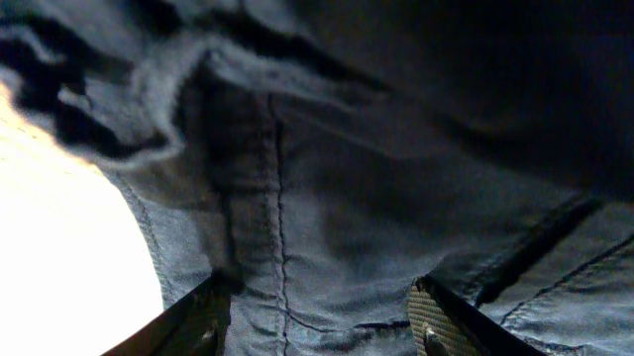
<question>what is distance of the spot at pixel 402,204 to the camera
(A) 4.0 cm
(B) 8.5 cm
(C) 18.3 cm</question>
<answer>B</answer>
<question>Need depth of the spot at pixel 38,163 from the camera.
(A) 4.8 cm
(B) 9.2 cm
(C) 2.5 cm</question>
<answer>B</answer>
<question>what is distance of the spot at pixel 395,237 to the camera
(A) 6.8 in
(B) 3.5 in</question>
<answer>B</answer>
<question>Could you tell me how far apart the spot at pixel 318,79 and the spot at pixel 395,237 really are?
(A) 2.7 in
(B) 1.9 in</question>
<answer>B</answer>
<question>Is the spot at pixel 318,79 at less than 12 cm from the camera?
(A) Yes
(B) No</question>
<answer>A</answer>
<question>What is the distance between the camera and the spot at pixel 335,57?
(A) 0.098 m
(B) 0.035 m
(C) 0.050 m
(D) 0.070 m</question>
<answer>D</answer>
